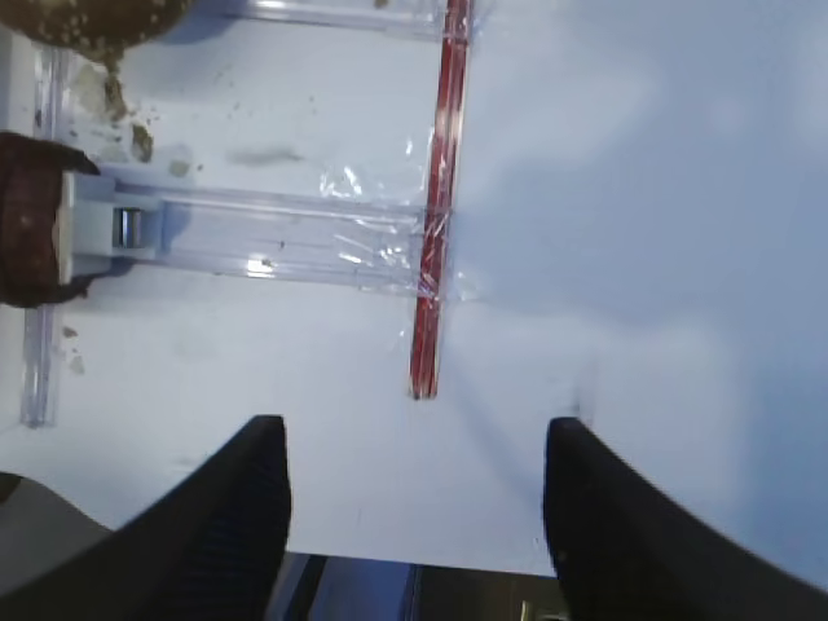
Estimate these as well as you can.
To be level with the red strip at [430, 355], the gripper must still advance 14.5 centimeters.
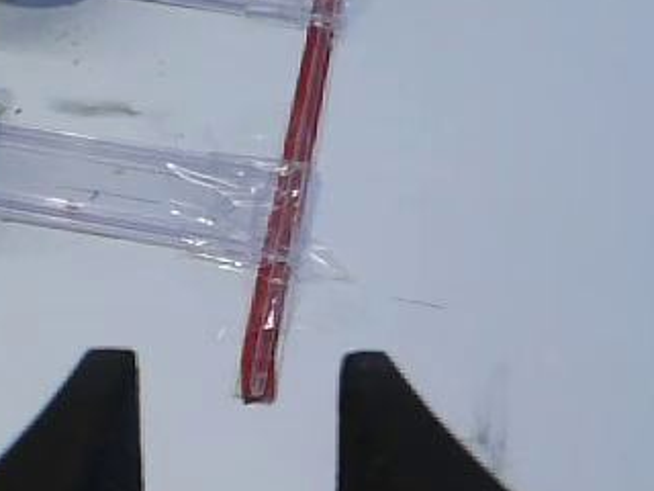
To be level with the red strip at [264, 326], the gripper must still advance 17.2 centimeters.
